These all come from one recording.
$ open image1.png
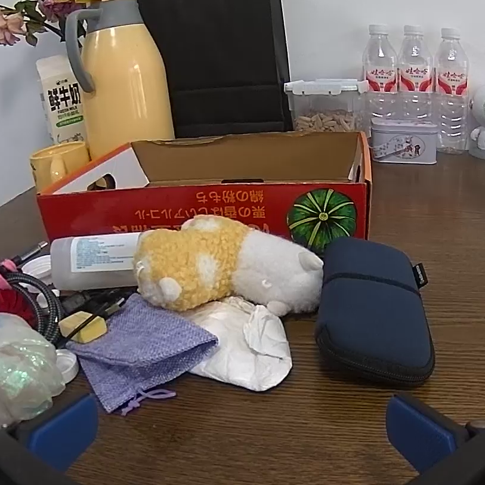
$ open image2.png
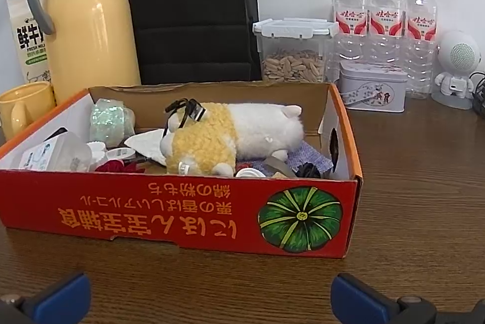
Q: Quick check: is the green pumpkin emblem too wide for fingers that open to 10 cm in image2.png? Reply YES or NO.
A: NO.
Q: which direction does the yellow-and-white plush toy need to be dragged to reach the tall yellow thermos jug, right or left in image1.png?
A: Left.
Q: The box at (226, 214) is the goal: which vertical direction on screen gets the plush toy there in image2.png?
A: Down.
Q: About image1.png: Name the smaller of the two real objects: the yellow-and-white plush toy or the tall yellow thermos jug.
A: The yellow-and-white plush toy.
